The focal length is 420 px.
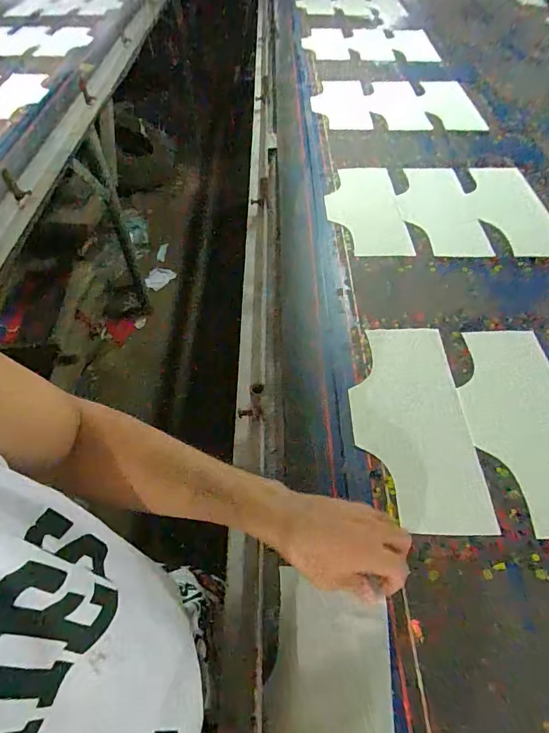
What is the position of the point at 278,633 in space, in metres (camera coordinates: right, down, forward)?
(0.004, 0.274, 0.427)

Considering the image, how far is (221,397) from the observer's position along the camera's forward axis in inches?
51.85

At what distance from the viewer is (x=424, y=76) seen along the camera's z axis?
1.469m

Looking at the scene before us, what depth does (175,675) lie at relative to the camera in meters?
0.318

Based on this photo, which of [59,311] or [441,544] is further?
[59,311]

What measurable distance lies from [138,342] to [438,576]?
155.6 cm

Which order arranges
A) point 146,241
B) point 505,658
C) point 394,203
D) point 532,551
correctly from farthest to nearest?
point 146,241 > point 394,203 > point 532,551 > point 505,658

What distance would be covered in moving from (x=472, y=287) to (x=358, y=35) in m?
1.412

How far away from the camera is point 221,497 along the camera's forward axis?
38.8 centimetres

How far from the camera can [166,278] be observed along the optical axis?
1969 millimetres

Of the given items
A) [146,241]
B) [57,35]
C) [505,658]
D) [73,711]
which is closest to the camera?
[73,711]

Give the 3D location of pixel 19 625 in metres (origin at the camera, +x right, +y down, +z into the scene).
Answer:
(-0.119, 0.121, 0.194)

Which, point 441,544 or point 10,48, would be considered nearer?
point 441,544

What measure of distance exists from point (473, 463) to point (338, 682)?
28.4cm

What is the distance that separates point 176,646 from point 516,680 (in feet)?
1.046

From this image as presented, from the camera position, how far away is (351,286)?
70.5 cm

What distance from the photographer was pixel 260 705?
1.295 feet

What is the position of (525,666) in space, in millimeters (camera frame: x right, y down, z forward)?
(239, 286, 396)

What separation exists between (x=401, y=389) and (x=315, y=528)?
0.265m

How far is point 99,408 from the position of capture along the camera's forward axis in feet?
1.307

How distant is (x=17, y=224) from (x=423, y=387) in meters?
0.920

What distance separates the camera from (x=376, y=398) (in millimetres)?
569

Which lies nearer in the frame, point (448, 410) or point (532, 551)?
point (532, 551)
